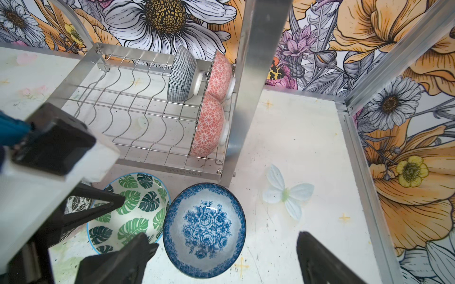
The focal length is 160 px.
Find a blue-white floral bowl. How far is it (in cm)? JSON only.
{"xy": [204, 232], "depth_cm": 26.7}
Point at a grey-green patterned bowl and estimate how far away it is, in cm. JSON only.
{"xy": [139, 217], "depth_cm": 28.8}
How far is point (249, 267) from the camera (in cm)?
27.5
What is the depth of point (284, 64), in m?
0.454
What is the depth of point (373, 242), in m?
0.313
